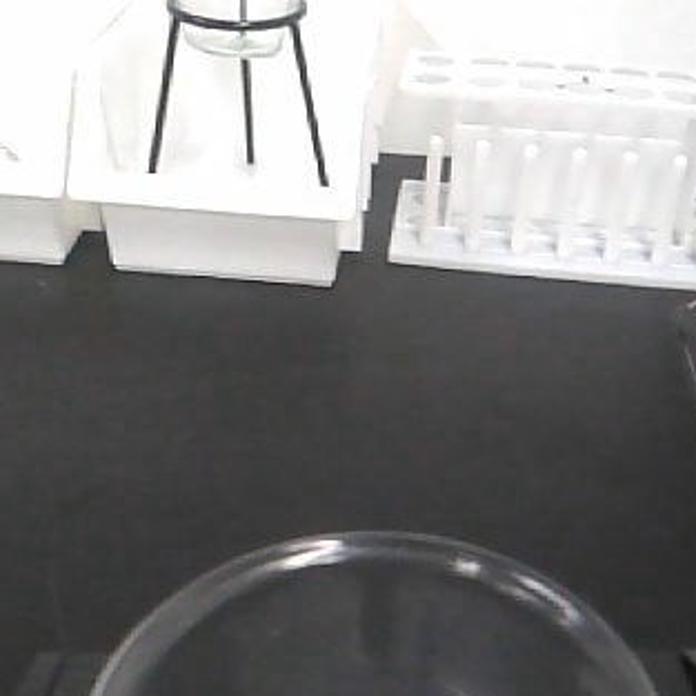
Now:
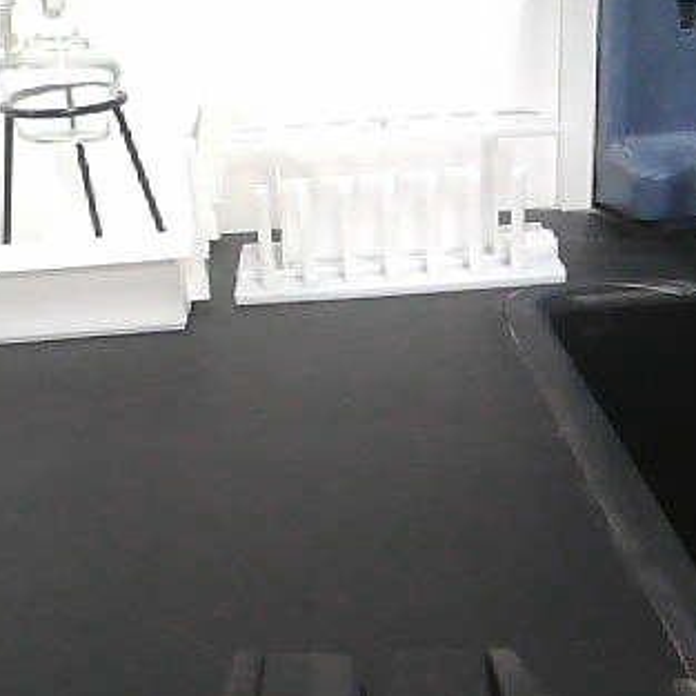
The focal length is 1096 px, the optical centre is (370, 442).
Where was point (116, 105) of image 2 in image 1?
[293, 21]
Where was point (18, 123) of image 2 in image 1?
[185, 28]
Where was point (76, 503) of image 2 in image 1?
[202, 514]
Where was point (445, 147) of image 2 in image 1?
[651, 120]
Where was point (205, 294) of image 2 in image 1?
[357, 244]
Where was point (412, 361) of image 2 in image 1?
[574, 378]
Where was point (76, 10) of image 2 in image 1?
out of view
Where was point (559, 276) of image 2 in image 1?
out of view
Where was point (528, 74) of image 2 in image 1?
out of view
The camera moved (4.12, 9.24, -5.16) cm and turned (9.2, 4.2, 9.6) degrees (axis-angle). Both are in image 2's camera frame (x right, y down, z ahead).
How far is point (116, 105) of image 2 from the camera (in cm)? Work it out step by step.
Match in image 1: (293, 21)
Lens distortion: small
Corrected for the turn = (293, 21) rotated by (-9.2, -4.2, -9.6) degrees = (165, 233)
Shift in y = 233 − 105 = 128 px
Pixels from centre = 233 − 442 = -209 px
Depth = (focal length × move down − pixels from centre × move ahead) / shift = (1096 × 9.24 − (-209) × (-5.16)) / 128 = (10127.04 − 1078.44) / 128 = 9048.6 / 128 = 70.7 cm
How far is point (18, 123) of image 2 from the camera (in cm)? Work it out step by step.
Match in image 1: (185, 28)
Lens distortion: small
Corrected for the turn = (185, 28) rotated by (-9.2, -4.2, -9.6) degrees = (61, 255)
Shift in y = 255 − 123 = 132 px
Pixels from centre = 255 − 442 = -187 px
Depth = (focal length × move down − pixels from centre × move ahead) / shift = (1096 × 9.24 − (-187) × (-5.16)) / 132 = (10127.04 − 964.92) / 132 = 9162.12 / 132 = 69.4 cm
